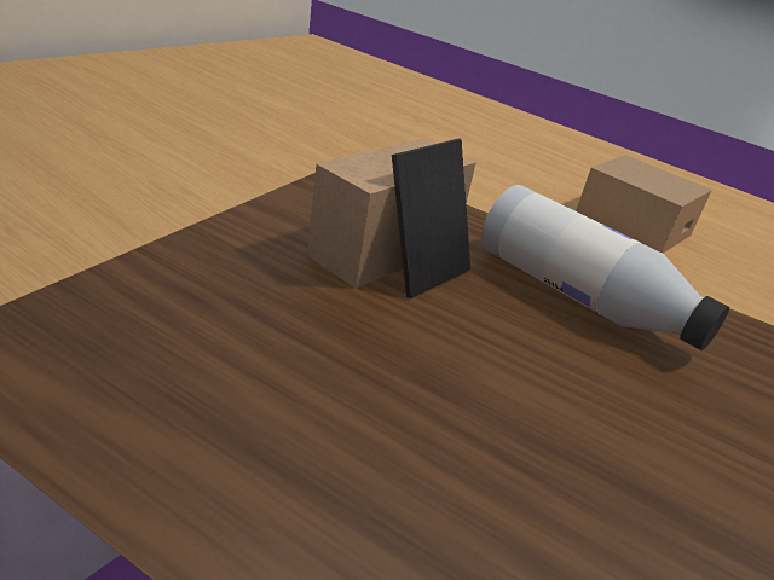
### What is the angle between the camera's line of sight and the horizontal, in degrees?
33 deg.

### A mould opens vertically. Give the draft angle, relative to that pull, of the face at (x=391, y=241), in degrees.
0 deg.

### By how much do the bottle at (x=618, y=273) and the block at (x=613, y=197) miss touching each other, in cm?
9.1 cm.

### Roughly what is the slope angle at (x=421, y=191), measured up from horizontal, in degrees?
69 deg.

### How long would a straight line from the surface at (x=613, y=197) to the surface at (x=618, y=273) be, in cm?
15.7 cm.

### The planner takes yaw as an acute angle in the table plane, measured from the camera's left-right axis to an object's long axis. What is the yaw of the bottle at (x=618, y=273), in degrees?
45 deg.

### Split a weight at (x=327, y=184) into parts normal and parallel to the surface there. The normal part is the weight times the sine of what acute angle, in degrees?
0 deg.

